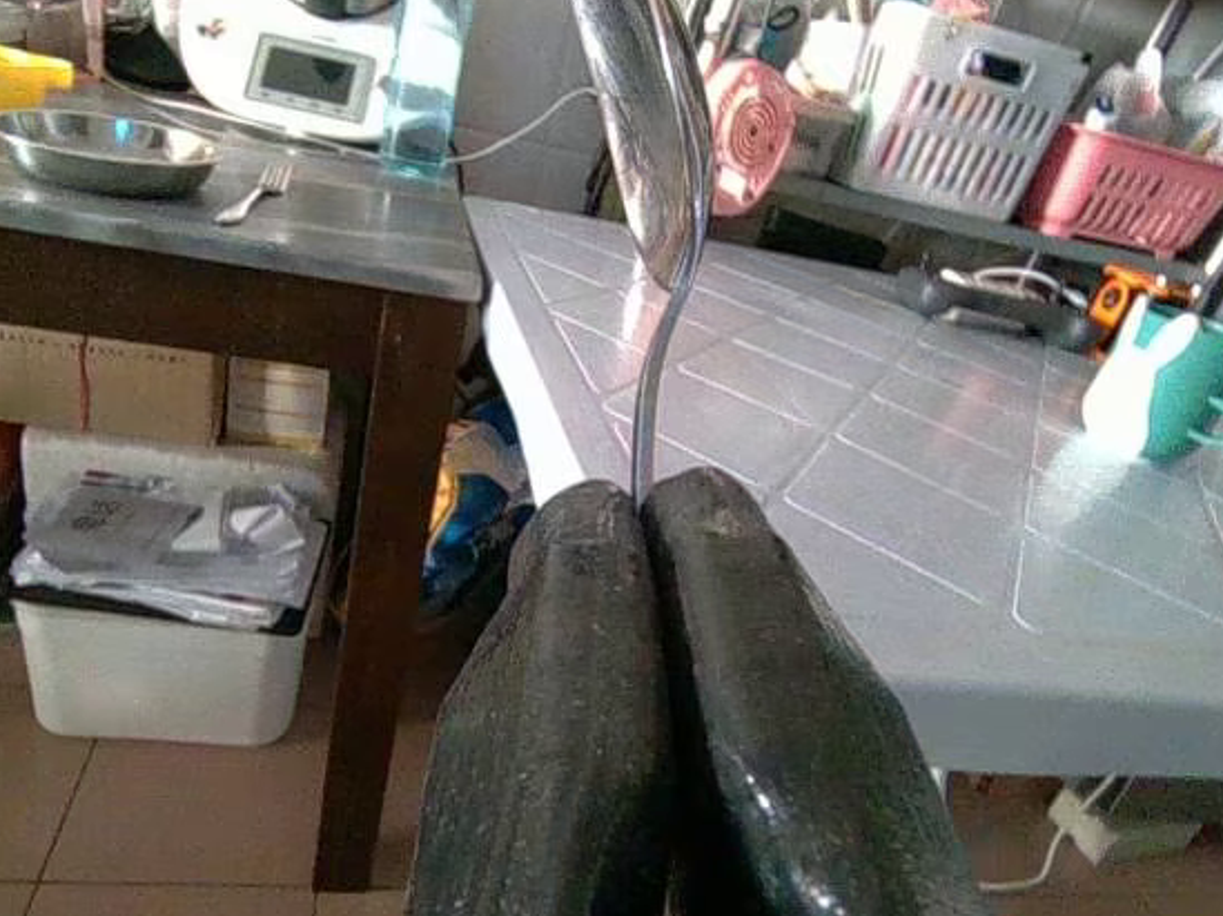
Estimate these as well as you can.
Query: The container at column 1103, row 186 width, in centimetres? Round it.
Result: 12 cm
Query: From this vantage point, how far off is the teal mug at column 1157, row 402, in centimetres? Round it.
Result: 60 cm
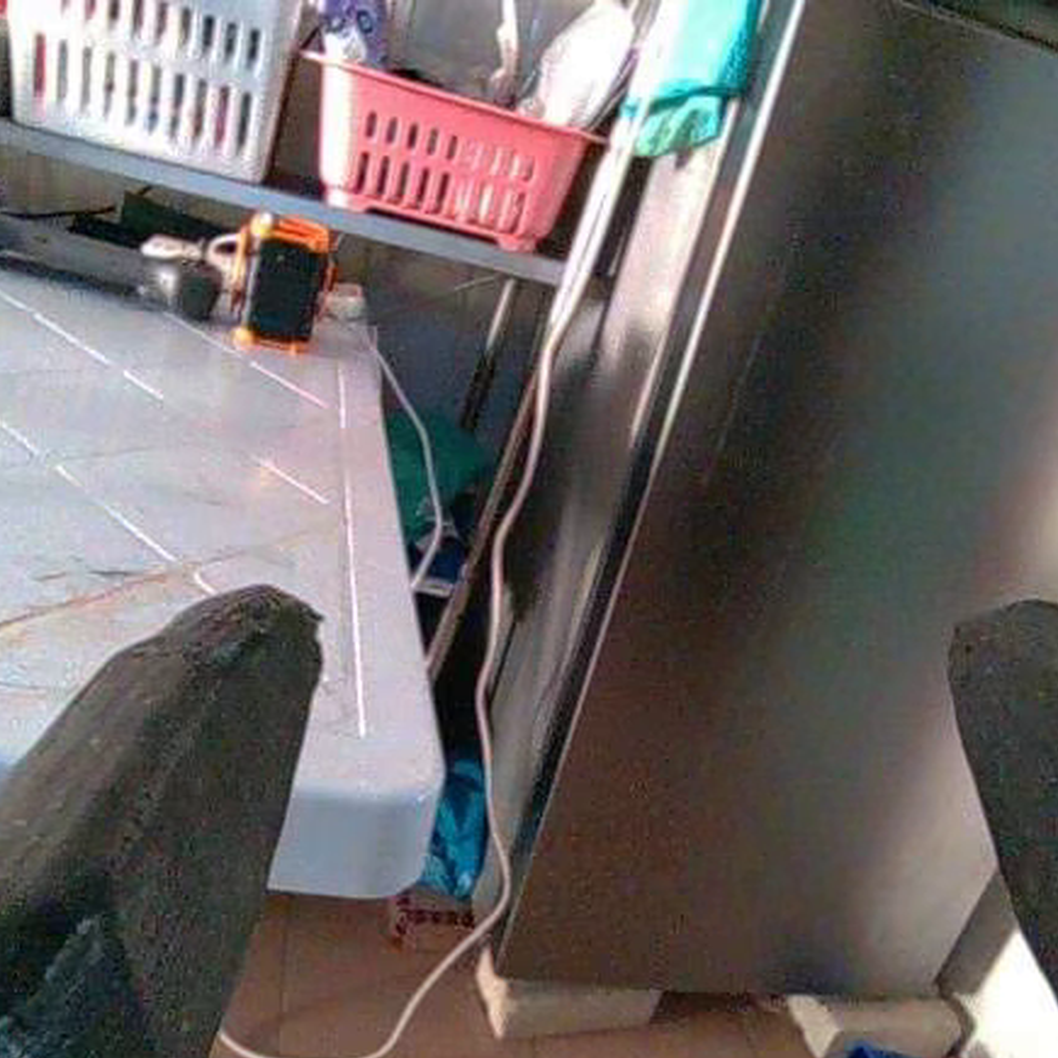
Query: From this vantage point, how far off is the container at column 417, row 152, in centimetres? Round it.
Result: 91 cm
